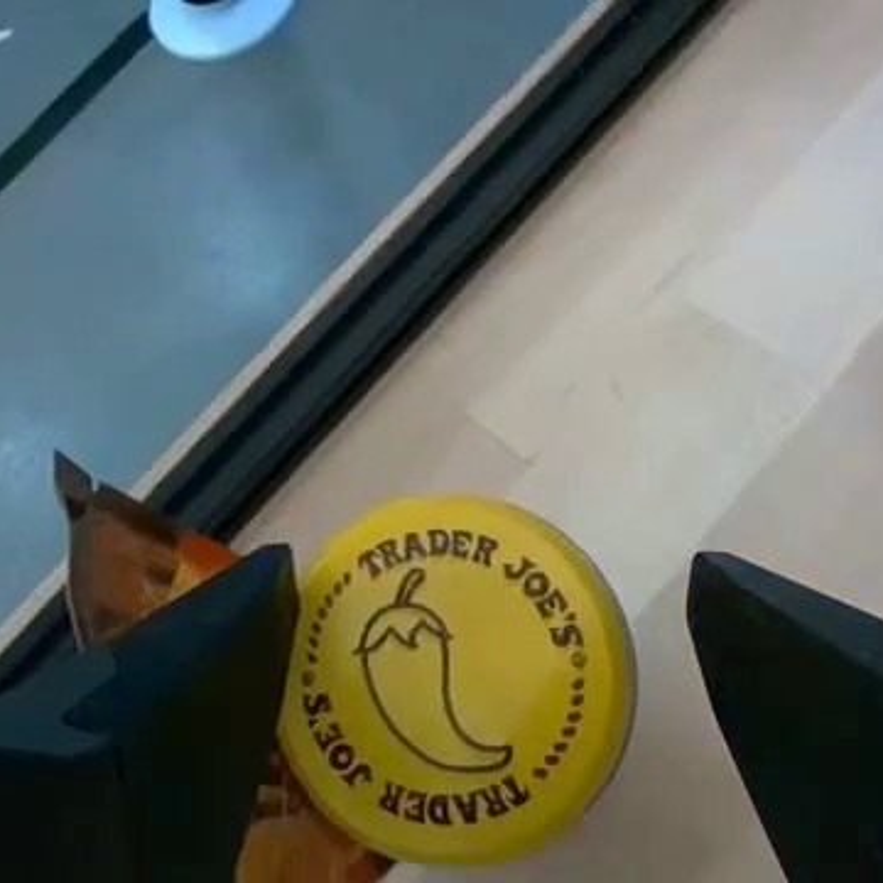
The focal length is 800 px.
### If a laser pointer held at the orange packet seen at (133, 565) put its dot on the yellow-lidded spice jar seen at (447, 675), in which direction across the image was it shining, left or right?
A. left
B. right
B. right

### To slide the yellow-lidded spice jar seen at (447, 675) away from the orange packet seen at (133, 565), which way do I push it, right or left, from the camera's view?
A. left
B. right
B. right

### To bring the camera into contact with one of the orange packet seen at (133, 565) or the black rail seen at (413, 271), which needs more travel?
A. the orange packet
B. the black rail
B. the black rail

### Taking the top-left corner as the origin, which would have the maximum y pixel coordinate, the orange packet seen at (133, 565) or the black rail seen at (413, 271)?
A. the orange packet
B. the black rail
A. the orange packet

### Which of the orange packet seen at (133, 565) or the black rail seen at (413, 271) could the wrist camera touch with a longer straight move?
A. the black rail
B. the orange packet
A. the black rail

